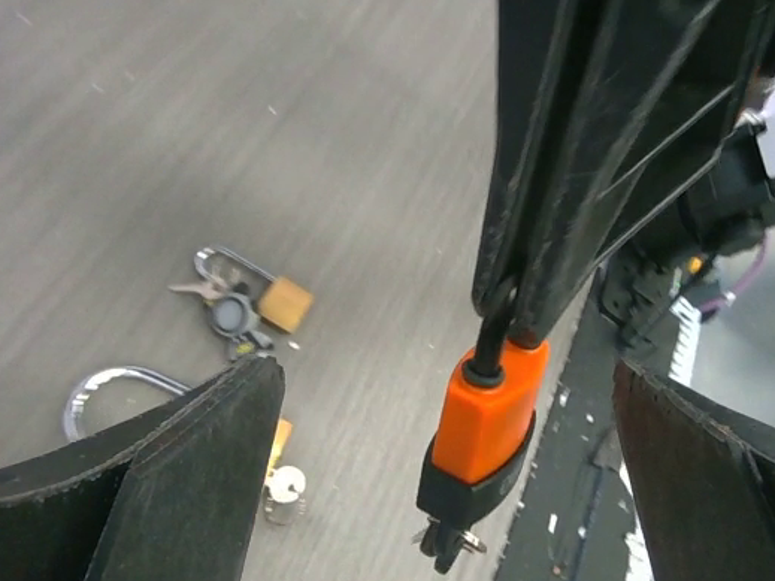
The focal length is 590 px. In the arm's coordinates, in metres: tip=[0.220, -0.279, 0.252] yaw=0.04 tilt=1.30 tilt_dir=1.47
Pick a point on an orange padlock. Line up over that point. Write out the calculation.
Orange padlock: pixel (486, 420)
Where the gripper would land: (446, 367)
Error right in the picture ≈ 0.006 m
Error up in the picture ≈ -0.014 m
Picture right, in the arm's axes = (cos(yaw), sin(yaw)) = (cos(0.04), sin(0.04)) = (0.999, 0.040)
Picture up, in the arm's axes = (-sin(yaw), cos(yaw)) = (-0.040, 0.999)
Move = error right × picture right + error up × picture up = 0.006 × (0.999, 0.040) + (-0.014) × (-0.040, 0.999) = (0.007, -0.014) m
Target = tip + move = (0.220, -0.279) + (0.007, -0.014) = (0.227, -0.293) m
Distance to move = √(0.007² + (-0.014)²) = 0.016 m
Lined up to begin with (within 0.02 m)? 0.016 < 0.02, so yes
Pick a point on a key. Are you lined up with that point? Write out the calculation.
Key: pixel (447, 541)
Where the gripper would land: (446, 367)
Error right in the picture ≈ 0.015 m
Error up in the picture ≈ -0.042 m
Picture right, in the arm's axes = (cos(yaw), sin(yaw)) = (cos(0.04), sin(0.04)) = (0.999, 0.040)
Picture up, in the arm's axes = (-sin(yaw), cos(yaw)) = (-0.040, 0.999)
Move = error right × picture right + error up × picture up = 0.015 × (0.999, 0.040) + (-0.042) × (-0.040, 0.999) = (0.017, -0.041) m
Target = tip + move = (0.220, -0.279) + (0.017, -0.041) = (0.237, -0.320) m
Distance to move = √(0.017² + (-0.041)²) = 0.044 m
Lined up (within 0.02 m)? 0.044 ≥ 0.02, so no
